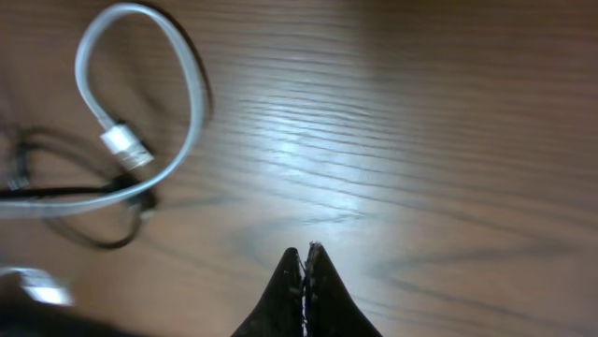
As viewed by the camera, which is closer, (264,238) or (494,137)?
(494,137)

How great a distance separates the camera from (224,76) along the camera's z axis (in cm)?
15.4

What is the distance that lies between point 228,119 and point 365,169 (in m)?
0.080

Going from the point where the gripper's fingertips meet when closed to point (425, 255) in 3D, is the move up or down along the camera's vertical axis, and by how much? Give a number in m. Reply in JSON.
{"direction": "down", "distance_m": 0.020}

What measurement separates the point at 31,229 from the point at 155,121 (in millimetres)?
183

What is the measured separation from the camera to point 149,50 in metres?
0.155

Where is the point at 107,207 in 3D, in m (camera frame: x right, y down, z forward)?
(-0.139, 0.030, 0.223)

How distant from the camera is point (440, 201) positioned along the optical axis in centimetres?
16.7

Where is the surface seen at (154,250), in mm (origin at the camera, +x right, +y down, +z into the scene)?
(-112, 66, 238)

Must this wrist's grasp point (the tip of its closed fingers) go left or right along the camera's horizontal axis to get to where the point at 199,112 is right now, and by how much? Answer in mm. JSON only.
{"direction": "left", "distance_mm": 53}

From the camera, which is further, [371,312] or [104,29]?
[371,312]

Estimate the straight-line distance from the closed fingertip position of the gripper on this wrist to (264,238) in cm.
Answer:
11.5

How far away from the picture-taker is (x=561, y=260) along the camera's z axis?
171 mm

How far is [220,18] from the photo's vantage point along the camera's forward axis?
14.1cm

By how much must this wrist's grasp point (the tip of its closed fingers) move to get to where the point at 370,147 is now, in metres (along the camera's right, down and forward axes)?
(0.039, -0.045, 0.064)

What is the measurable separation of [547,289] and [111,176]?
0.288 metres

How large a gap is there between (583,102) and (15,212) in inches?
14.99

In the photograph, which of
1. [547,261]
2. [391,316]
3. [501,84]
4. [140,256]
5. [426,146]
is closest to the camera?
[501,84]

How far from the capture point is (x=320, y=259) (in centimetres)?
7.9

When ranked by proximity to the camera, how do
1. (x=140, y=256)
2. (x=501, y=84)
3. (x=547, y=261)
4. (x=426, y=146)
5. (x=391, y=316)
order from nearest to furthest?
(x=501, y=84)
(x=426, y=146)
(x=547, y=261)
(x=391, y=316)
(x=140, y=256)

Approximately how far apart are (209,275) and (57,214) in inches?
5.15

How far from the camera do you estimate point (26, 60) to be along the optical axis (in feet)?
0.566

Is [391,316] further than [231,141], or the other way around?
[391,316]

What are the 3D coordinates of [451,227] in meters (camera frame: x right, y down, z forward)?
(0.090, 0.035, 0.174)

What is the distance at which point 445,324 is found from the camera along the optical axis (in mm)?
216

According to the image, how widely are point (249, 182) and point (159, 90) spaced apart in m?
0.072

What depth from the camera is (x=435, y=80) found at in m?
0.136
